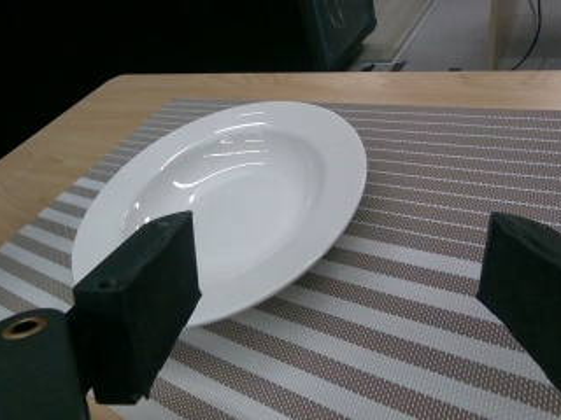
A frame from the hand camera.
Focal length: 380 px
How far is the glossy plate at (227, 193) from me, looking through this camera (centimetres)?
Answer: Estimated at 31.1 centimetres.
How far is the banded mat at (481, 175) from me, looking through this camera (centimetres)?
Answer: Estimated at 24.9 centimetres.
How far is the surface at (32, 216) from me, looking through this camera (centimetres)?
Answer: Estimated at 39.3 centimetres.
How far is the surface at (195, 184) from me, looking through this camera (centimetres)?
Answer: Estimated at 32.4 centimetres.
